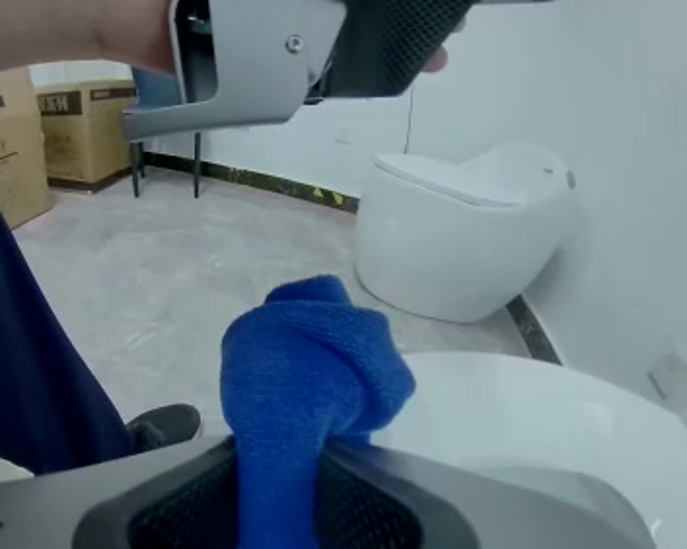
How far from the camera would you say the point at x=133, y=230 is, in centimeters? 91.9 centimetres
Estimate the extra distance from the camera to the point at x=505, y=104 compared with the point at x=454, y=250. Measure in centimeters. 44.1 centimetres
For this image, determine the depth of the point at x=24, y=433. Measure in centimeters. 13.7 centimetres
